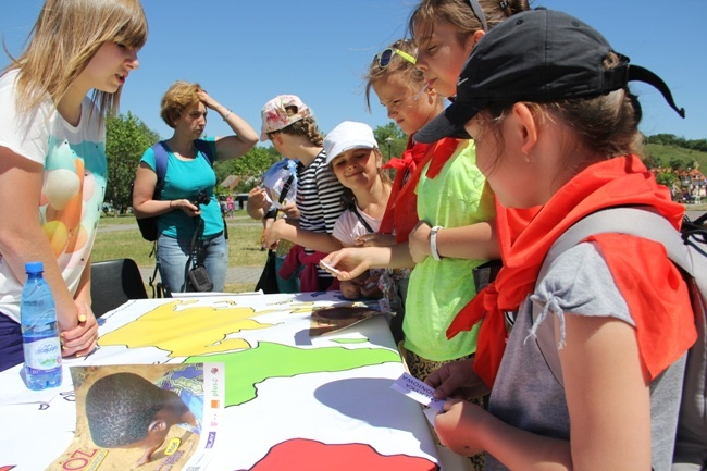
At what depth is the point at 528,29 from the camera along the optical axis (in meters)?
0.80

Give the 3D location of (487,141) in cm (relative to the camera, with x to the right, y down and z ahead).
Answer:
(24, -16, 90)

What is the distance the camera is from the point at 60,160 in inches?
63.8

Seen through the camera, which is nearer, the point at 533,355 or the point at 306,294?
the point at 533,355

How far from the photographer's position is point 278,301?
2.33 metres

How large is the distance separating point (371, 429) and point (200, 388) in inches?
14.3

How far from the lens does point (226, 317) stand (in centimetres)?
206

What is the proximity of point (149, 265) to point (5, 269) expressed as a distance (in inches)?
359

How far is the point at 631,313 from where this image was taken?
65 centimetres

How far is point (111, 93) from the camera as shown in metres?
1.87

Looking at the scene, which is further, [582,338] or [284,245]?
[284,245]

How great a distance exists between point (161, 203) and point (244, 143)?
0.88 meters

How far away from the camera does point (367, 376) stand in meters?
1.33

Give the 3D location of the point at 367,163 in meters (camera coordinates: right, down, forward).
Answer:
(0.06, -0.30, 2.12)

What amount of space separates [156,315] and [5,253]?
0.77m

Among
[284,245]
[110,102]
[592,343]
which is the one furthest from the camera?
[284,245]

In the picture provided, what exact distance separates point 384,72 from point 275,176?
1458 mm

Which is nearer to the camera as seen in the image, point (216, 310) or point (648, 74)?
point (648, 74)

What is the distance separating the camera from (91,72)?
1.65m

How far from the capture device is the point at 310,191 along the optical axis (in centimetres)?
257

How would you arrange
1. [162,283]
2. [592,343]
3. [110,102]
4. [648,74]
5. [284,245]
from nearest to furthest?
1. [592,343]
2. [648,74]
3. [110,102]
4. [284,245]
5. [162,283]

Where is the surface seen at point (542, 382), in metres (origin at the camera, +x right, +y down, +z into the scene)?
(0.32, 0.25, 0.85)

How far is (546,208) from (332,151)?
140 cm
